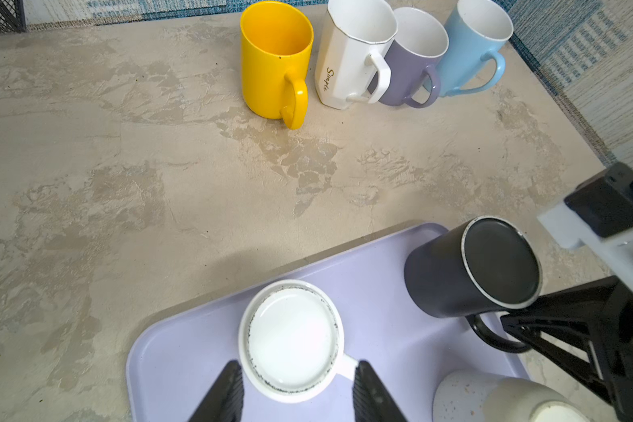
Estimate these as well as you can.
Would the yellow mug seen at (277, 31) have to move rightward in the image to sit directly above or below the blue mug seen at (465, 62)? yes
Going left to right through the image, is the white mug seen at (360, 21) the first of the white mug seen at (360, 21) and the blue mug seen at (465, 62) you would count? yes
